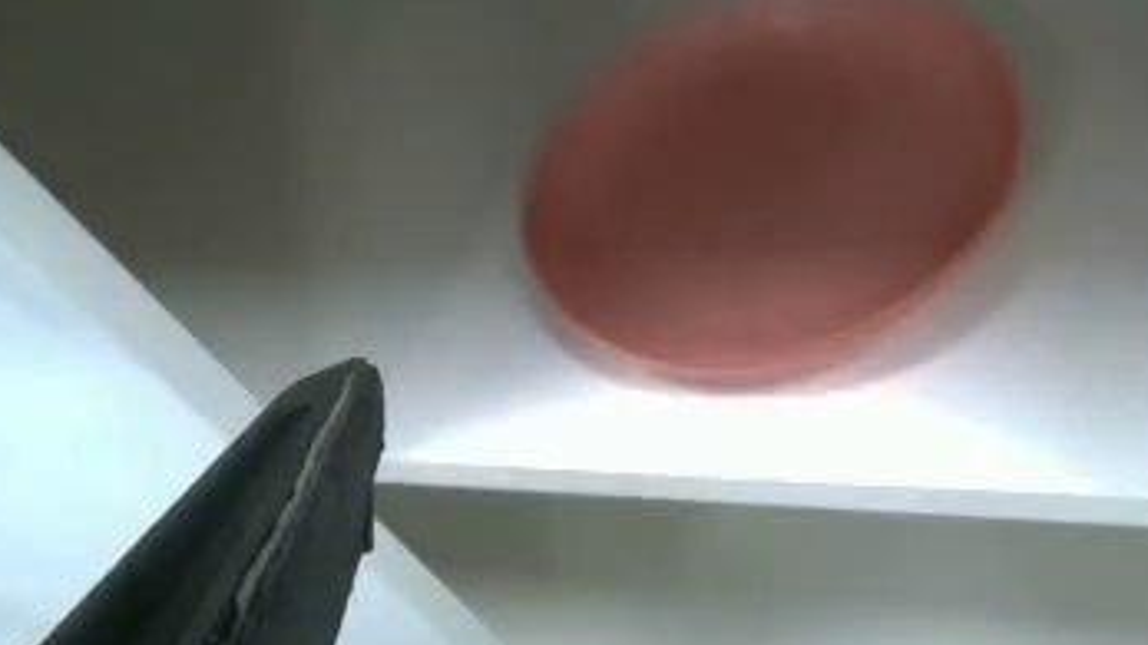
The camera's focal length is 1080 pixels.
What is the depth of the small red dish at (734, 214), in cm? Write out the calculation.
Actual size ≈ 17.0 cm
Edge pixels: (603, 345), (945, 4)
Size in pixels = √((945 - 603)² + (345 - 4)²) = 483 px
Distance from the camera = focal length · actual size / size in pixels = 1080 · 17.0 / 483 = 38.0 cm
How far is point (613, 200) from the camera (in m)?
0.380
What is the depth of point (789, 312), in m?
0.340
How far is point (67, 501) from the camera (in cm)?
35.7
